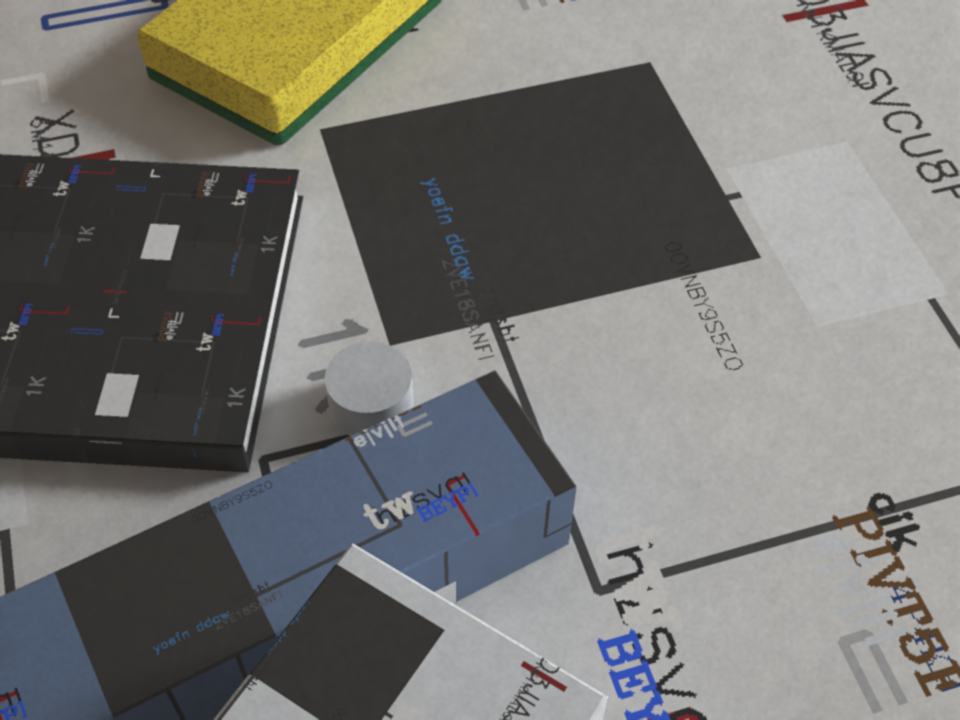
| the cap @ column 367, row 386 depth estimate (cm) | 40 |
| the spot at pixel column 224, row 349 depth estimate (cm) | 41 |
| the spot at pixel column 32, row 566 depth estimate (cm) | 38 |
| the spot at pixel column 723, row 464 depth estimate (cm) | 41 |
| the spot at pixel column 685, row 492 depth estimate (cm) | 40 |
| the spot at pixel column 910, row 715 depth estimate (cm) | 36 |
